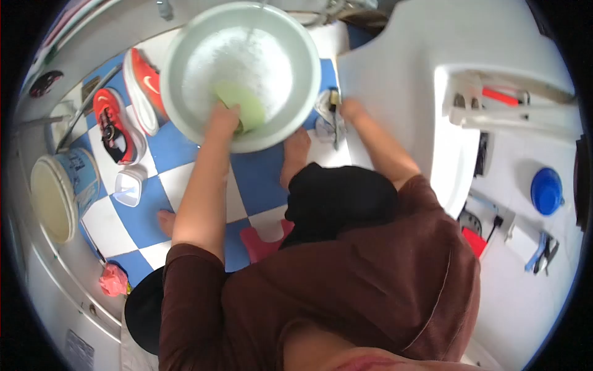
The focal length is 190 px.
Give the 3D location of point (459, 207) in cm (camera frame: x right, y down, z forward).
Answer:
(62.0, 9.1, 53.1)

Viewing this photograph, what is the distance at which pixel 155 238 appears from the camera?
0.561m

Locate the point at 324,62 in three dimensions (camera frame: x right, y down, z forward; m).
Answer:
(0.096, -0.424, 0.566)

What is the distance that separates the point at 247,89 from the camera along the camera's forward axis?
47.4 cm

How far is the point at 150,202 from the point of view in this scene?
499mm

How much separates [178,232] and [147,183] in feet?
1.230

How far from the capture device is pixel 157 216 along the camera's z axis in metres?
0.531

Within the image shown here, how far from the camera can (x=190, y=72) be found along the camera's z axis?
383 mm

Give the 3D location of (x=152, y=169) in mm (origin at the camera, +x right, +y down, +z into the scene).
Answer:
(-460, -42, 474)

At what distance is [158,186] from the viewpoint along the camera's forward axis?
0.501 metres

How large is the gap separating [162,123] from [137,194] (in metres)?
0.213

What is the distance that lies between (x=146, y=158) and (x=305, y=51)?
0.558 metres

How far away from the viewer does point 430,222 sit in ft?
0.597

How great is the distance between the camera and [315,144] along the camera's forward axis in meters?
0.651

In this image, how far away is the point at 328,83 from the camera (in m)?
0.605
